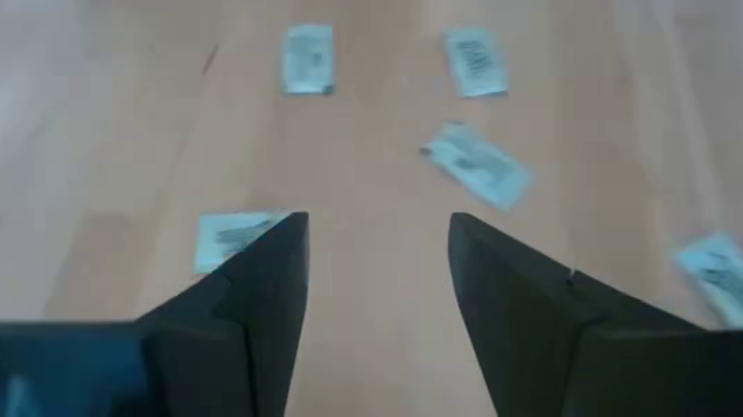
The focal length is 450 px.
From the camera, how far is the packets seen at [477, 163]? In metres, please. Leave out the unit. 0.279
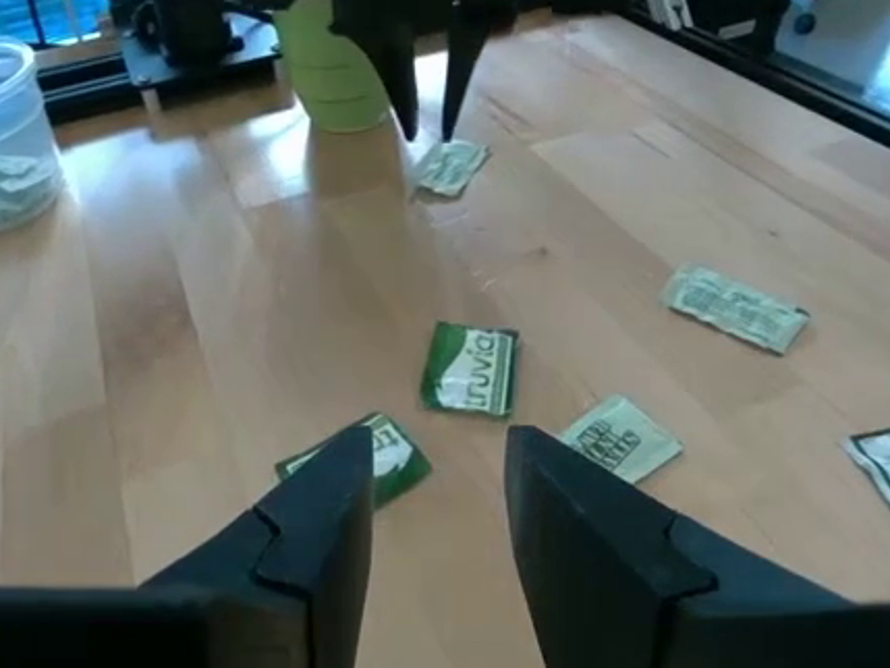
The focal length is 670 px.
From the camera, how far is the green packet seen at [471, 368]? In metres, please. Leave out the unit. 0.306
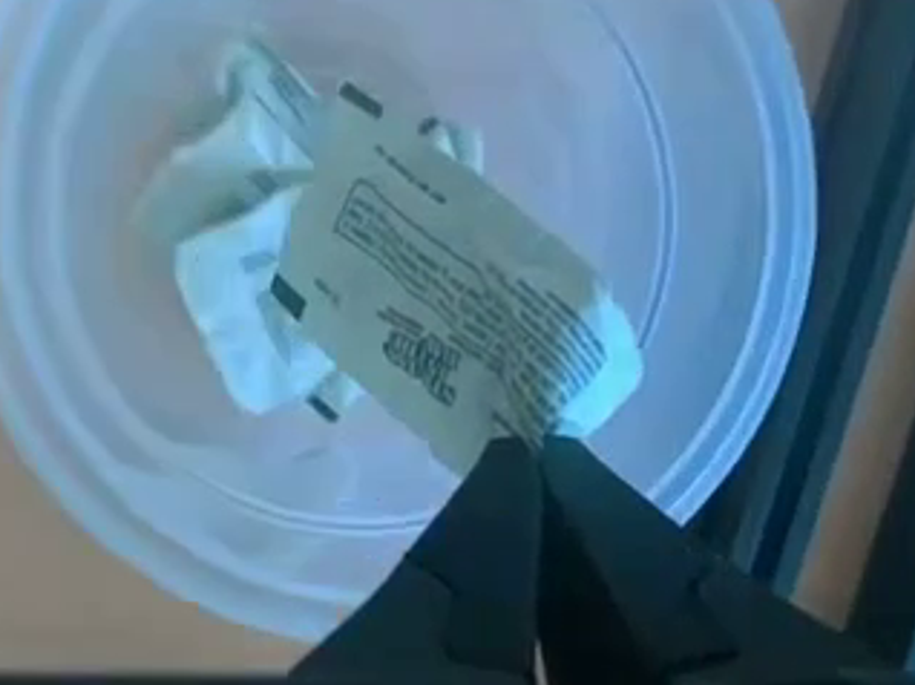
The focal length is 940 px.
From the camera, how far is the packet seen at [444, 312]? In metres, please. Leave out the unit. 0.116
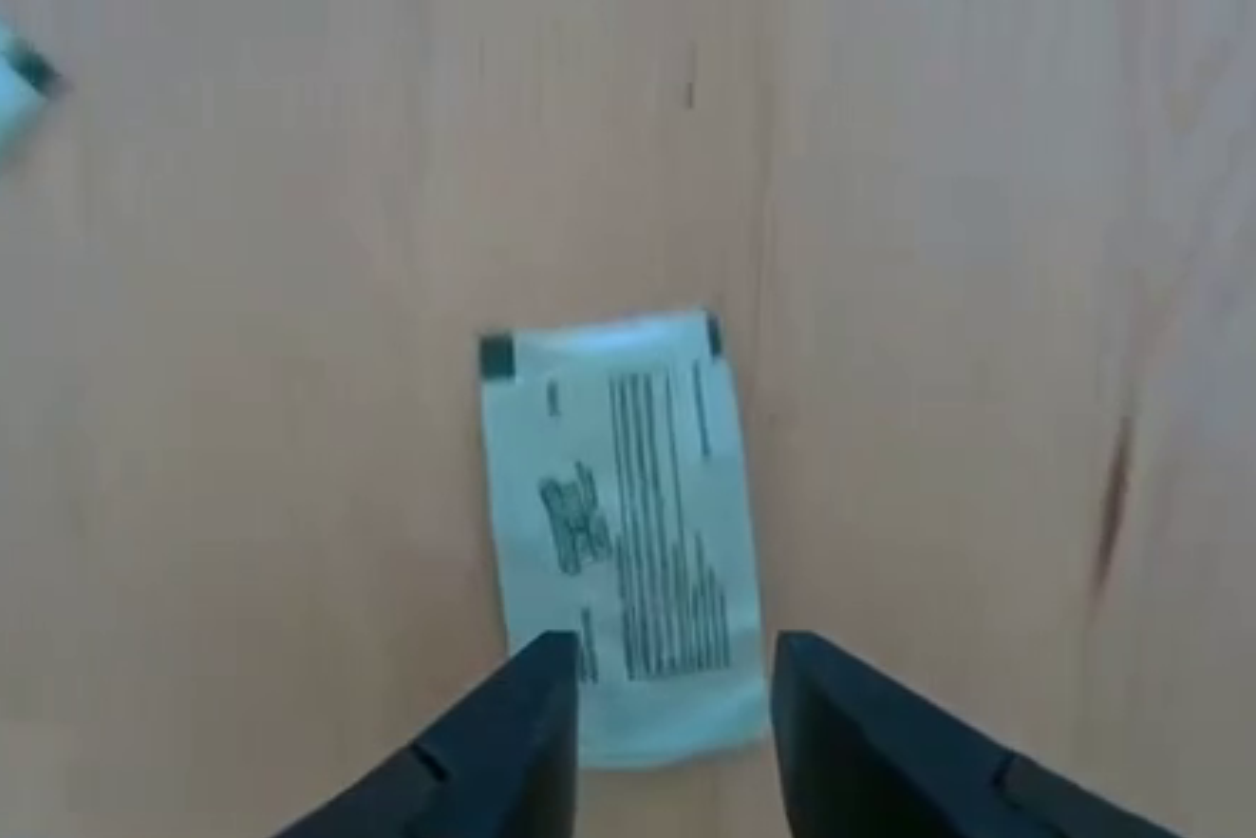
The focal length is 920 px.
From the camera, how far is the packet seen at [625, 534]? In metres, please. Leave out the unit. 0.127
